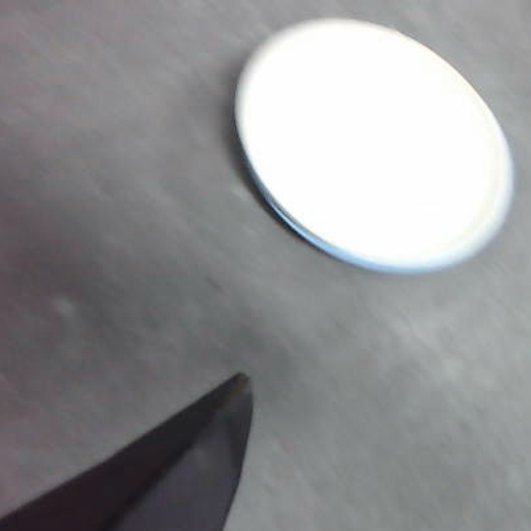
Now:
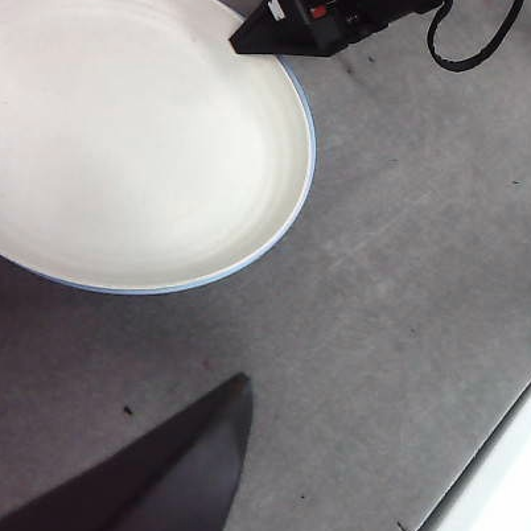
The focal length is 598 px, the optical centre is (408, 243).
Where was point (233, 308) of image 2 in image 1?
[312, 389]
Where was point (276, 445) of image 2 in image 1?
[349, 526]
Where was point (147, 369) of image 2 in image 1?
hidden
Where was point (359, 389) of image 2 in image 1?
[428, 470]
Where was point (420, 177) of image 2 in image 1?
[490, 254]
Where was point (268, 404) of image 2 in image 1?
[342, 485]
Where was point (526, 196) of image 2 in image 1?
out of view
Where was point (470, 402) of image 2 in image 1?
out of view
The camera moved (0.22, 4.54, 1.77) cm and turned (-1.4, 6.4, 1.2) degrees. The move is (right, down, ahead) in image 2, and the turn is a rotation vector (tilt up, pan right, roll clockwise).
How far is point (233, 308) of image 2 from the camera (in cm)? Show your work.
Same point in image 1: (312, 389)
Lens distortion: small
Corrected for the turn = (312, 389) rotated by (1.4, -6.4, -1.2) degrees = (246, 380)
Shift in y = 380 - 308 = 72 px
Pixels from centre = 380 - 243 = 137 px
Depth = (focal length × move down - pixels from centre × move ahead) / shift = (598 × 4.54 - 137 × 1.77) / 72 = (2714.92 - 242.49) / 72 = 2472.43 / 72 = 34.3 cm
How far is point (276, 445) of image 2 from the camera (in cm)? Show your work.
Same point in image 1: (349, 526)
Lens distortion: small
Corrected for the turn = (349, 526) rotated by (1.4, -6.4, -1.2) degrees = (287, 515)
Shift in y = 515 - 445 = 70 px
Pixels from centre = 515 - 243 = 272 px
Depth = (focal length × move down - pixels from centre × move ahead) / shift = (598 × 4.54 - 272 × 1.77) / 70 = (2714.92 - 481.44) / 70 = 2233.48 / 70 = 31.9 cm
